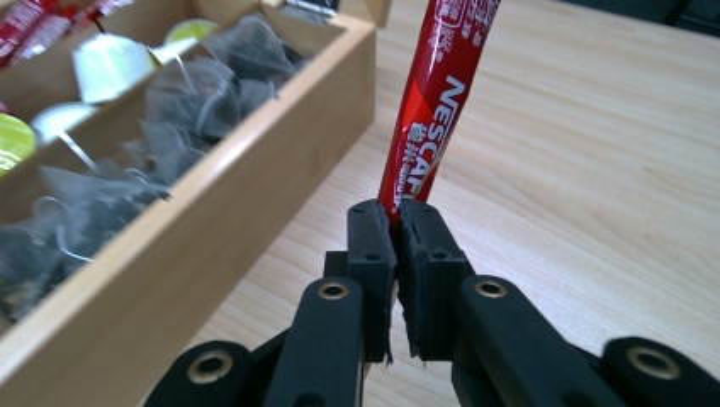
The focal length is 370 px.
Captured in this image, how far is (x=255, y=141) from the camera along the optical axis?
16.5cm

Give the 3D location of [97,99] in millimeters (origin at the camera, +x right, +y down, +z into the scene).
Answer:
(-145, -59, 203)

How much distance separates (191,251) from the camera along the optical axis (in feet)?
0.519

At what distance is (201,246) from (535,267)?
0.175 m

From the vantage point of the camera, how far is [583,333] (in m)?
0.186

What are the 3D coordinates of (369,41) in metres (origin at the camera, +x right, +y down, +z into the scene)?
(0.006, -0.096, 0.216)

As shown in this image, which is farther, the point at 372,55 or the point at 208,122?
the point at 372,55

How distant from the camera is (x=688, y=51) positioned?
12.38 inches

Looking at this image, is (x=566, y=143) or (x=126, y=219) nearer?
(x=126, y=219)

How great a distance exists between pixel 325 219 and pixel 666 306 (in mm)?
191

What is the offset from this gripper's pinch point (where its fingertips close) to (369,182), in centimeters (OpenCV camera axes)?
(-0.2, -2.3, 13.0)

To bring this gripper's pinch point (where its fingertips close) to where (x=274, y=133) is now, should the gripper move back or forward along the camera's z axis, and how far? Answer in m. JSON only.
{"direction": "forward", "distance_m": 0.061}

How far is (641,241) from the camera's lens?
21.4 cm

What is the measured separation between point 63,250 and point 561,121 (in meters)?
0.308

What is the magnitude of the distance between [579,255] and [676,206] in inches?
3.11

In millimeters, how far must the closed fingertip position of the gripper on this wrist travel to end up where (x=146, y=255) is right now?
92

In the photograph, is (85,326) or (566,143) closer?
(85,326)

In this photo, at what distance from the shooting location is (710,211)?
0.739 feet

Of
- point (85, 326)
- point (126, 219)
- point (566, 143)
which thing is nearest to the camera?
point (85, 326)

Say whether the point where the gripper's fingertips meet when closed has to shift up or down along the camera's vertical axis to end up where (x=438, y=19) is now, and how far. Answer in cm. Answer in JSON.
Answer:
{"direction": "up", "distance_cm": 5.5}

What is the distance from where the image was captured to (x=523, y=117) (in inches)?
10.76

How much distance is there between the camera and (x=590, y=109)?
0.277 m

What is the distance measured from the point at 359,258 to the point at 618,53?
1.172 feet

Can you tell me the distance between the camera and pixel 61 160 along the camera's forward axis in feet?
0.558

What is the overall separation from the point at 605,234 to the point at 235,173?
0.690 ft

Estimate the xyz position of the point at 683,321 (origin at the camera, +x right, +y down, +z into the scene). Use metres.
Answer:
(0.167, 0.060, 0.189)

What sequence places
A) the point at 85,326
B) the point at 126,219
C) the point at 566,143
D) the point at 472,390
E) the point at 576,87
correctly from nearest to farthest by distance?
the point at 472,390 → the point at 85,326 → the point at 126,219 → the point at 566,143 → the point at 576,87
